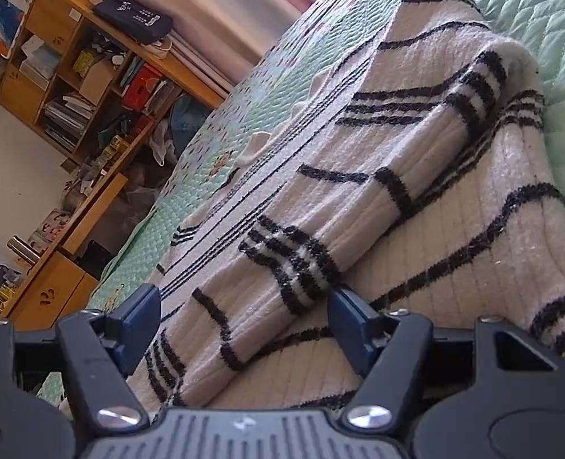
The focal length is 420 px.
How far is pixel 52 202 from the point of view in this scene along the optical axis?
2301mm

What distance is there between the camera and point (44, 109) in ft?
7.62

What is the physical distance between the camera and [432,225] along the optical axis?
139 mm

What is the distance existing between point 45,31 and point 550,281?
2.64 m

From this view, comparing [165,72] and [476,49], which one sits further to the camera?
[165,72]

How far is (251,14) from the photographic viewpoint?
6.809 ft

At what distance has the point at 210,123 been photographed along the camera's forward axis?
4.804 feet

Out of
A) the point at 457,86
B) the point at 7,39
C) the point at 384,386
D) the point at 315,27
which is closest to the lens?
the point at 384,386

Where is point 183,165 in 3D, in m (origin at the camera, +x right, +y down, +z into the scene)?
(-0.308, -0.199, 1.305)

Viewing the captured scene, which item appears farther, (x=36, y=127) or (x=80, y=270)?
(x=36, y=127)

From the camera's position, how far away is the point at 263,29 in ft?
6.95

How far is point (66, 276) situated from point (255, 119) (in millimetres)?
1265

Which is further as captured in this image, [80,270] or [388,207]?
[80,270]

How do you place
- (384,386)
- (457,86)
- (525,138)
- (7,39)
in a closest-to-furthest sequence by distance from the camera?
1. (384,386)
2. (525,138)
3. (457,86)
4. (7,39)

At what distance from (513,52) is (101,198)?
2008 mm

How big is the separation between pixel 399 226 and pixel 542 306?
0.07 meters

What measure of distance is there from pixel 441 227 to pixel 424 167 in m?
0.03

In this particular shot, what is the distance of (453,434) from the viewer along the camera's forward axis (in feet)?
0.18

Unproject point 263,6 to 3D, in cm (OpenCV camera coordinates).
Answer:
(-8.3, -117.8, 204.7)

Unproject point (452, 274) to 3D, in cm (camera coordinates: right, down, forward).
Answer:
(5.0, 1.4, 11.8)

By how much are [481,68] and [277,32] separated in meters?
2.21

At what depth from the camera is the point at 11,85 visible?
2.24m

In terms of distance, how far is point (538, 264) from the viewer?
9.0 centimetres
